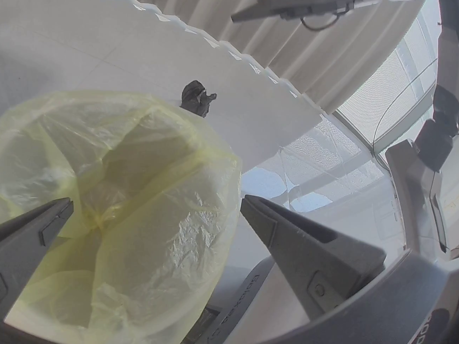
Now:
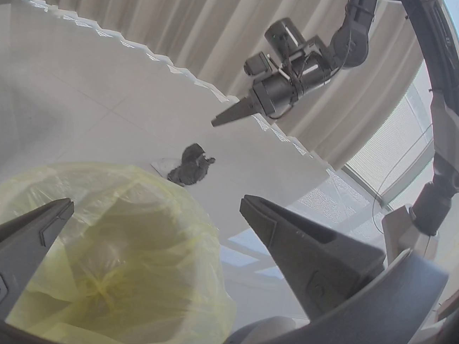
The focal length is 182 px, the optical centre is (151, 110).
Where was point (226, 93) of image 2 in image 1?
[218, 39]
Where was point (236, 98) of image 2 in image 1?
[228, 43]
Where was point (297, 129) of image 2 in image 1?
[289, 72]
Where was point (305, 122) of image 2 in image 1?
[296, 66]
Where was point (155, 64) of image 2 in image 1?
[142, 13]
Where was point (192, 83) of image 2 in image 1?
[182, 30]
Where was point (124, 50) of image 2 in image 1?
[107, 2]
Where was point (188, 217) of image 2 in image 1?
[203, 141]
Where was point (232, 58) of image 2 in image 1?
[222, 2]
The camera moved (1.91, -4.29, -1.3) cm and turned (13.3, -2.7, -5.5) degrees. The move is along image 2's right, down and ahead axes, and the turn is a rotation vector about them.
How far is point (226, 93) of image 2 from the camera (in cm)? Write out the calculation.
Match in image 1: (218, 39)
Lens distortion: too large to triangulate
Depth by eye ≈ 117.8 cm
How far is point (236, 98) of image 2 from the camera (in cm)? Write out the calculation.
Match in image 1: (228, 43)
Lens distortion: too large to triangulate
Depth by eye ≈ 121.7 cm
